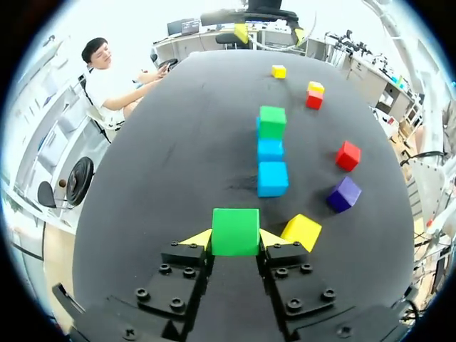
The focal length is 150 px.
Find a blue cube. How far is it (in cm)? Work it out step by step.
Pixel: (273, 174)
Endpoints: (272, 162), (272, 197)
Size in pixels = 197 - 162 = 35 px
Real size ≈ 4.1 cm
Depth = focal length × real size / size in pixels = 150 × 4.1 / 35 = 17.6 cm
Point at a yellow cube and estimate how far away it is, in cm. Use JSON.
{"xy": [301, 229], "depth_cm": 13.1}
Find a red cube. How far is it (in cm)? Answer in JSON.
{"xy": [349, 154], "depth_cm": 17.1}
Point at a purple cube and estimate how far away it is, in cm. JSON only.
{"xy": [343, 199], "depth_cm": 14.5}
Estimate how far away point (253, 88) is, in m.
0.307
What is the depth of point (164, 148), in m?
0.228
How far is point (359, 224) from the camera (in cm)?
14.9
